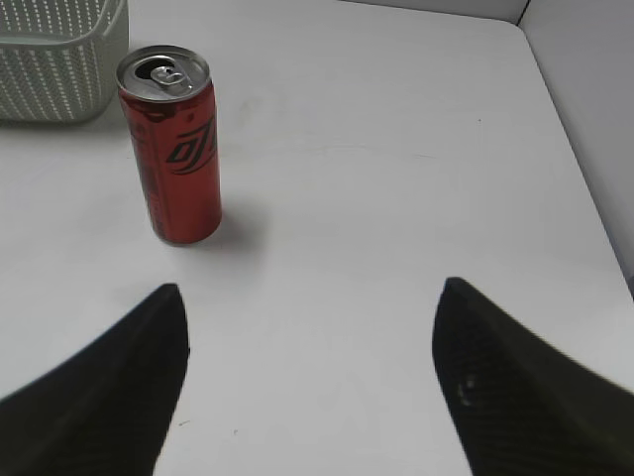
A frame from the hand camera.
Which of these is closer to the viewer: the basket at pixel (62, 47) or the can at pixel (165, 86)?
The can is closer.

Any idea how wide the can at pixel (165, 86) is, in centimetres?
Roughly 5.2 cm.

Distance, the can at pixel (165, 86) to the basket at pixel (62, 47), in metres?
Approximately 0.146 m.

